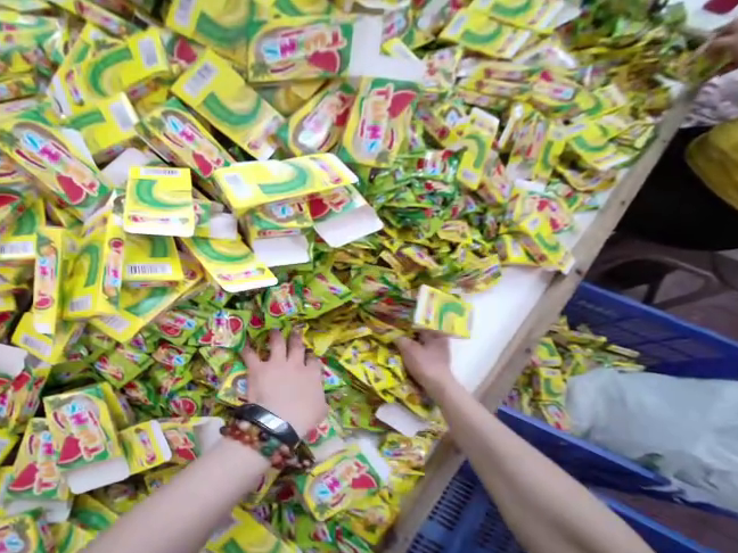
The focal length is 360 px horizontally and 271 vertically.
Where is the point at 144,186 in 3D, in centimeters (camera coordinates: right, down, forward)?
(-18.9, -10.8, 27.9)

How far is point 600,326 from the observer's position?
1304mm

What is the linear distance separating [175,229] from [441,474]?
1.532 feet

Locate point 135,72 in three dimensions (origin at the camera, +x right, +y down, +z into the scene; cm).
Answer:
(-21.2, -25.2, 31.3)

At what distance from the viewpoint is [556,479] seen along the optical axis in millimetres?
329

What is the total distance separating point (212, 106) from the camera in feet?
1.14

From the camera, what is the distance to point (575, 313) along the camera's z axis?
4.352 feet

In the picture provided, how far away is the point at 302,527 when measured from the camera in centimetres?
33.3

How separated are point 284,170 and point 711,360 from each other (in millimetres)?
1384

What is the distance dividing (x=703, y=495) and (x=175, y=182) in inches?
45.82

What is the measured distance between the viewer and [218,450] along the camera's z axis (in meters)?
0.23

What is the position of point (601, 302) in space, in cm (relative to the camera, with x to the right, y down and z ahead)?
(58.1, 11.5, 128.2)

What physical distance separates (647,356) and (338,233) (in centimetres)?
129.0

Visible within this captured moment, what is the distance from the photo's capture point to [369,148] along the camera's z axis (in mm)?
397

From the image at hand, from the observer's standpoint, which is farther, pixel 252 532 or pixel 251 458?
pixel 252 532

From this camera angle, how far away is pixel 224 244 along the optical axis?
314 mm

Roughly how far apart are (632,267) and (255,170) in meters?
2.00

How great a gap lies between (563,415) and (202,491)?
934 mm

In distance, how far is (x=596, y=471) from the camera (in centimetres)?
93.8
